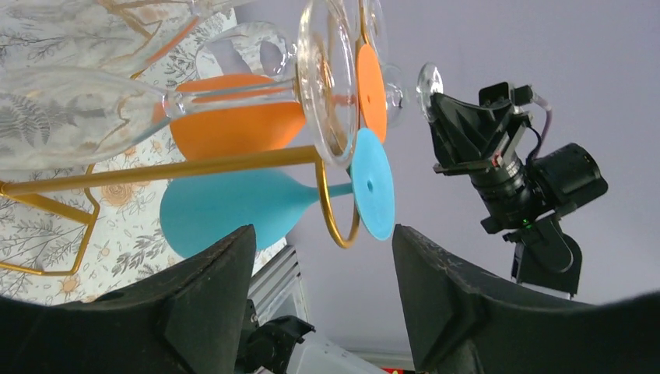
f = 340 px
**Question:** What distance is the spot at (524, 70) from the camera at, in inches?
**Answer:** The spot at (524, 70) sits about 23.1 inches away.

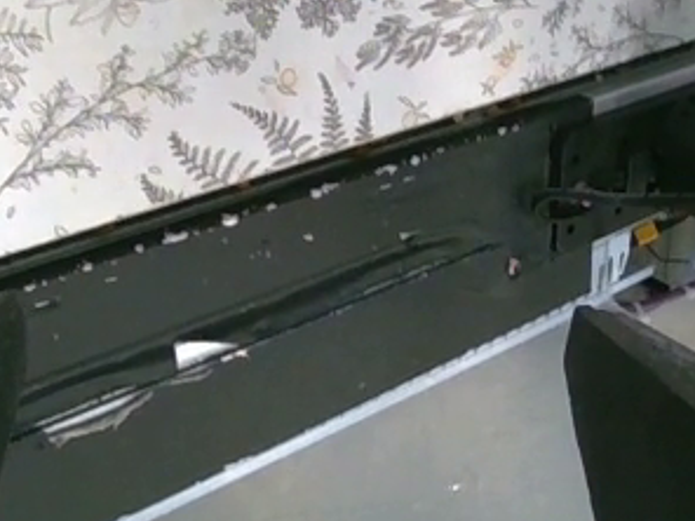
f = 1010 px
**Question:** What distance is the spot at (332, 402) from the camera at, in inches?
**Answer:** The spot at (332, 402) sits about 19.1 inches away.

